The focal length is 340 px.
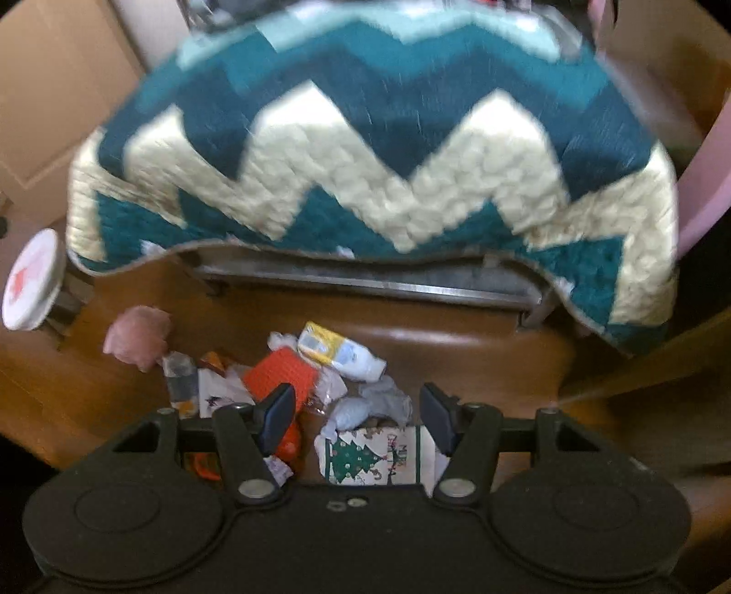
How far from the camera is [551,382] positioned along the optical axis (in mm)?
482

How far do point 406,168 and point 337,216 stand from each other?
0.292ft

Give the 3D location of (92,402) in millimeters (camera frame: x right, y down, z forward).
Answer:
(-605, 207, 570)

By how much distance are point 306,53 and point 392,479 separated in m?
0.532

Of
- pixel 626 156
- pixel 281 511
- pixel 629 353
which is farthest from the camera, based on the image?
pixel 629 353

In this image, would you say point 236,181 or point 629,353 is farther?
point 629,353

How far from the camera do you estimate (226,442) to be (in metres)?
0.072

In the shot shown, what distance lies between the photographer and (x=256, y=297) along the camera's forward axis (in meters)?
0.614

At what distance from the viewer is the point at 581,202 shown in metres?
0.230

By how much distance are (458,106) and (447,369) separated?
0.399 metres

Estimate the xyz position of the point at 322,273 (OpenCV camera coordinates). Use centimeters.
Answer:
(-5.5, -5.3, 48.8)

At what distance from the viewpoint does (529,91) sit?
0.680 feet

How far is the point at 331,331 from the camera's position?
1.866ft

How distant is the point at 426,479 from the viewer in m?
0.429

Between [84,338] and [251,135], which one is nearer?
[251,135]

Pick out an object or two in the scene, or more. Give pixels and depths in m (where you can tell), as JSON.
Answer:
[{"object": "Christmas-print bag", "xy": [373, 454], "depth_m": 0.449}, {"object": "bench", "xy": [365, 281], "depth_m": 0.476}, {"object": "pink crumpled wad", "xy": [136, 336], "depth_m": 0.545}, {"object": "pink desk leg", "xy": [704, 192]}, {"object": "small clear wrapper", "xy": [181, 381]}]

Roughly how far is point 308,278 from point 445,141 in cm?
31.5

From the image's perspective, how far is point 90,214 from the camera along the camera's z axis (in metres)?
0.322
